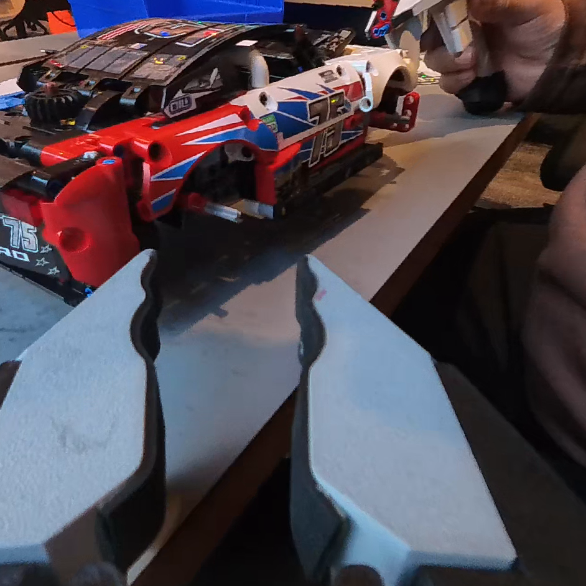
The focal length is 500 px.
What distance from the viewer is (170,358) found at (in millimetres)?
177

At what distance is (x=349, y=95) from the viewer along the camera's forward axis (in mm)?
260

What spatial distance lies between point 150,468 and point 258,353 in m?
0.11

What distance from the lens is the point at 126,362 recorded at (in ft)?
0.29

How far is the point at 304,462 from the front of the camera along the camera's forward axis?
7.4cm

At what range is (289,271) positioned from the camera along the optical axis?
9.13 inches

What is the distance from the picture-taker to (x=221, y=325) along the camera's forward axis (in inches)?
7.68

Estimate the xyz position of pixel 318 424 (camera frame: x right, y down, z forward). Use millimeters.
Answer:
(3, 21, 81)

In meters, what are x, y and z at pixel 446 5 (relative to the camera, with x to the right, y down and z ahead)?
(0.103, -0.201, 0.375)

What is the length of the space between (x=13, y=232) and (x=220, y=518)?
0.369 feet

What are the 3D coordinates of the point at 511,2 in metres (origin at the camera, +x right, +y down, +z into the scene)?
(0.160, -0.220, 0.413)

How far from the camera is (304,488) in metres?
0.07

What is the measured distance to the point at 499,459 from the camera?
79mm

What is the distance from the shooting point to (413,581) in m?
0.06
